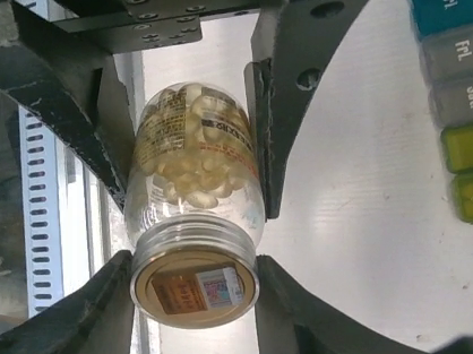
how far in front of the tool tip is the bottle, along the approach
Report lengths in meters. 0.006
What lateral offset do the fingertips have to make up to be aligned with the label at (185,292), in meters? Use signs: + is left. +0.003
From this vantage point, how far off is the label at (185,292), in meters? 0.134
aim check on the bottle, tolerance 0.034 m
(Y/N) Y
